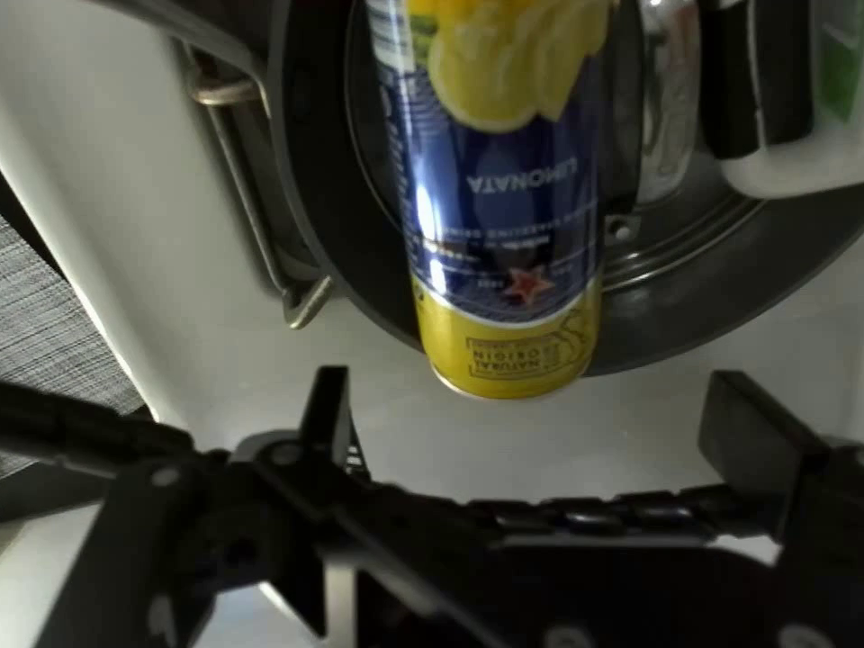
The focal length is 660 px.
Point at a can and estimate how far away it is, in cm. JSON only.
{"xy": [490, 73], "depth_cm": 13.6}
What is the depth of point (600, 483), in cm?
32.4
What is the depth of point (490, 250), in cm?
16.5
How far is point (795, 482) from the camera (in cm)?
12.5
